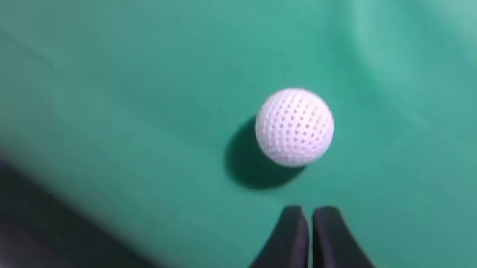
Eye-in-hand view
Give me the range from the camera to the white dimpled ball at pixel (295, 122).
22.6 cm
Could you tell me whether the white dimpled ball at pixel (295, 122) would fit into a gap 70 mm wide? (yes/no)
Yes
